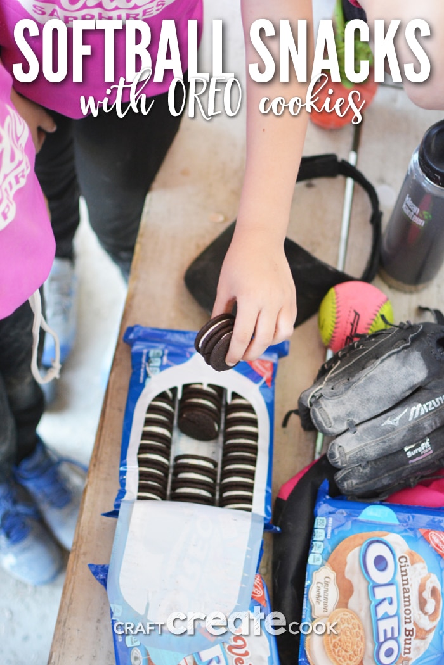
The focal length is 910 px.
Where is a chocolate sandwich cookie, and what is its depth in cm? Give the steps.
Pixel: (215, 341)
Edges: (211, 367), (220, 314)
Span in pixels = sqrt((220 - 211)^2 + (367 - 314)^2) = 54 px
Physical span ≈ 4.4 cm
Distance from the camera = focal length * physical span / span in pixels = 910 * 4.4 / 54 = 74.1 cm
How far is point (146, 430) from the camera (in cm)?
86.1
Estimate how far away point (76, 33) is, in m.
0.767
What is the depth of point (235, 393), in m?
0.886
